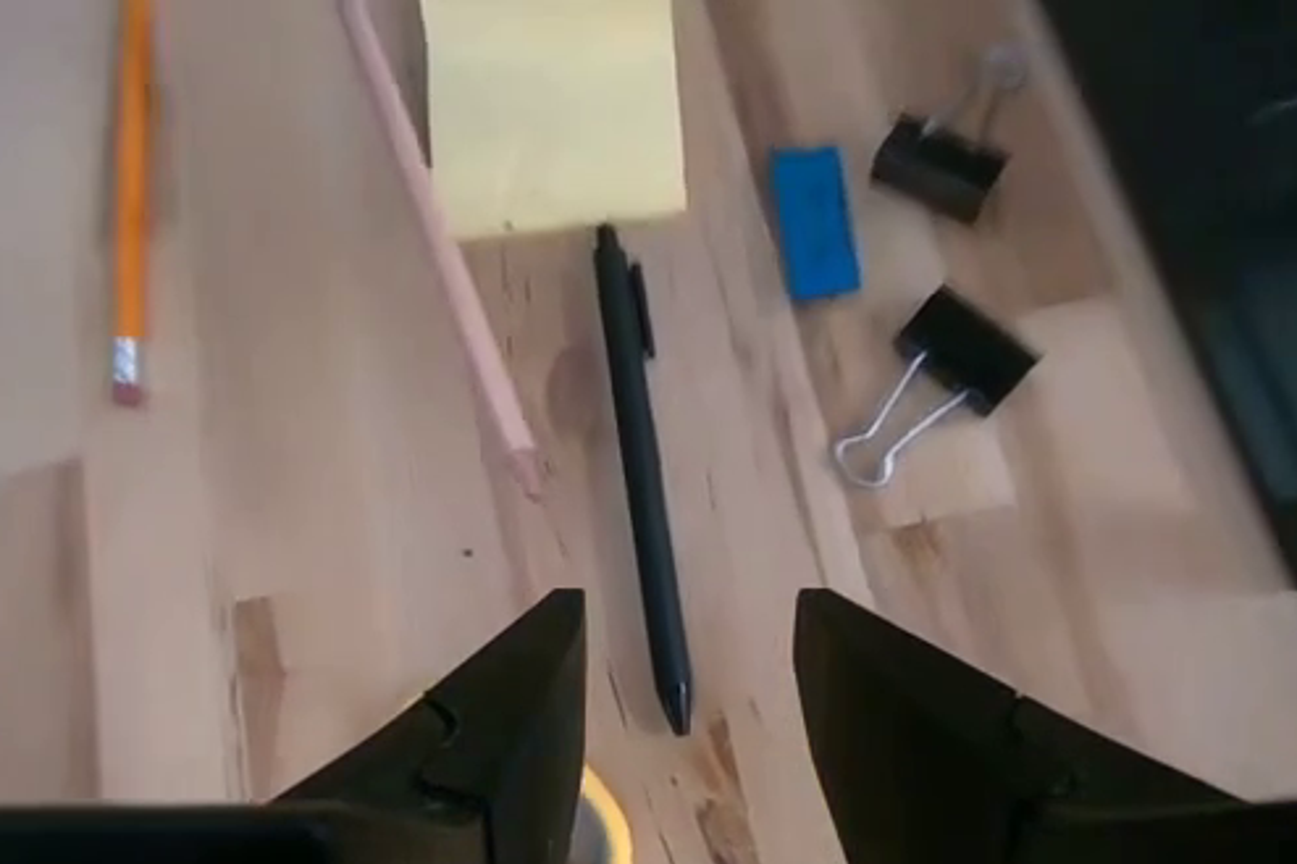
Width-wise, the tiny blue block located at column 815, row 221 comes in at 2.2 cm.
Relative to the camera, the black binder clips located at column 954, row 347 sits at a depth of 22.4 cm.
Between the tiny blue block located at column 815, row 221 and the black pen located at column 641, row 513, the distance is 9.6 cm.
